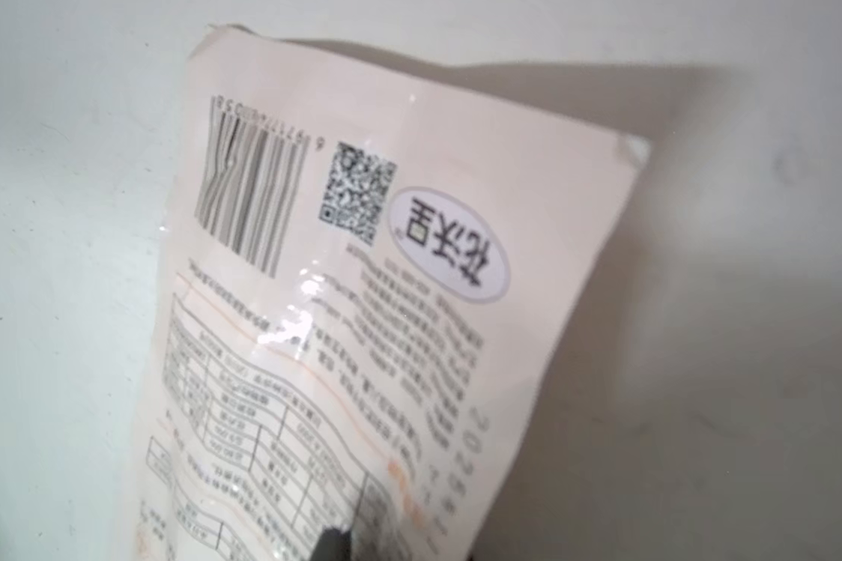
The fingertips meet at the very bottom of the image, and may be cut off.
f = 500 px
end effector aim correction toward the white printed seed bag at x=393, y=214 ... Right 1mm; up 58mm
the white printed seed bag approach depth from the jaw tips ... 18mm
